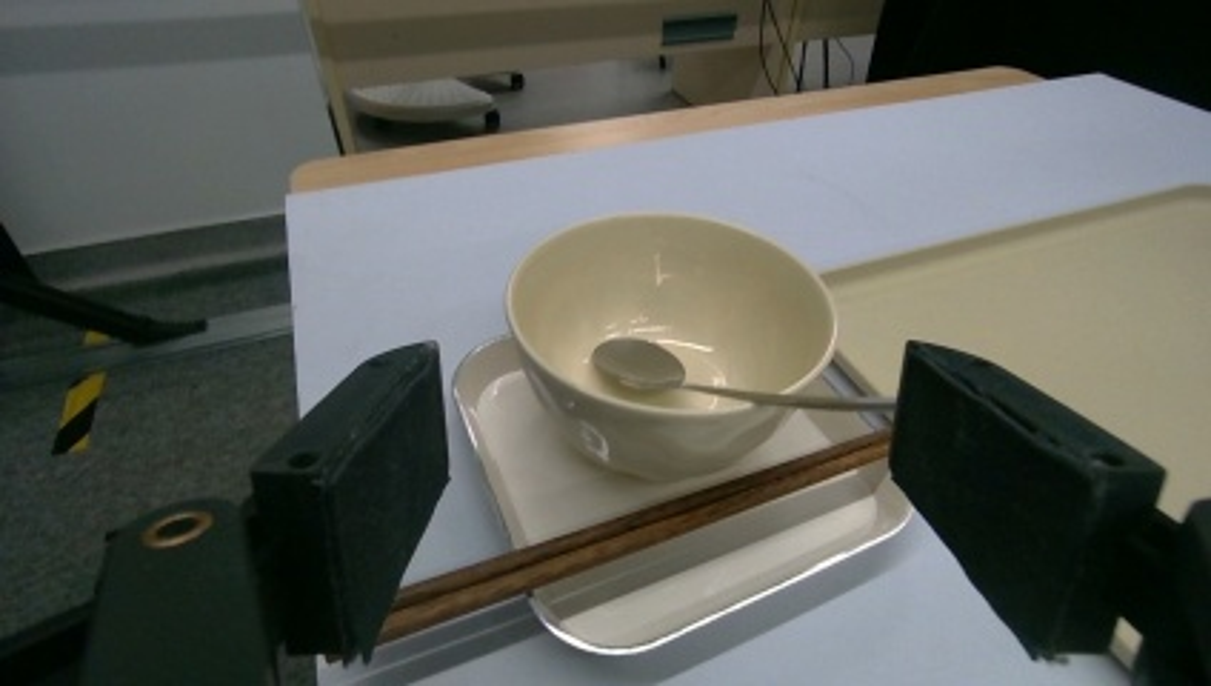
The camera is 20.7 cm above the table.
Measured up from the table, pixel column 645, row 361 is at 2.1 cm.
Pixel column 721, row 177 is 0.0 cm above the table.
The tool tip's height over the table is 12.6 cm.
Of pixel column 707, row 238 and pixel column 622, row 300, pixel column 622, row 300 is lower.
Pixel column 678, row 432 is 5.9 cm above the table.
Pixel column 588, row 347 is 2.1 cm above the table.
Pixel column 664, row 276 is 4.2 cm above the table.
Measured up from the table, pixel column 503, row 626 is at 0.0 cm.
